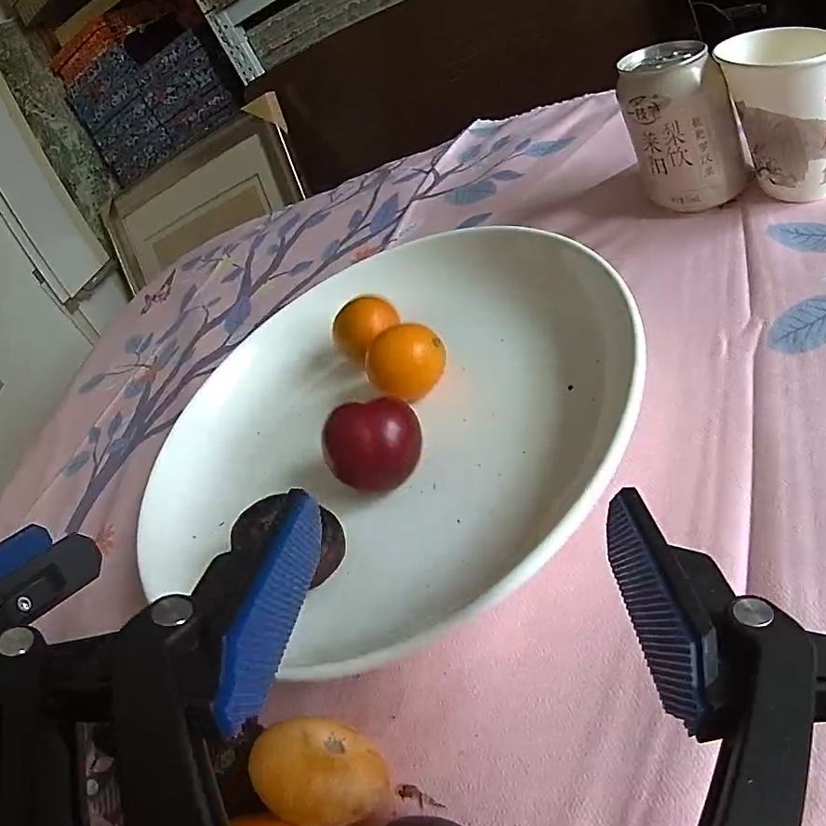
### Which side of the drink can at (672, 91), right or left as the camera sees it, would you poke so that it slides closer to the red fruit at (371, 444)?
Right

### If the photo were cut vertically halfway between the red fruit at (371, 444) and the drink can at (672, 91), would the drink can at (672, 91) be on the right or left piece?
Right

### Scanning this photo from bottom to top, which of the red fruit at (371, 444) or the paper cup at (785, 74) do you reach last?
The paper cup

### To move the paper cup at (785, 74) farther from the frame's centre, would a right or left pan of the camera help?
Left

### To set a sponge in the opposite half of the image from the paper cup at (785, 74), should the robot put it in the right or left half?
Left

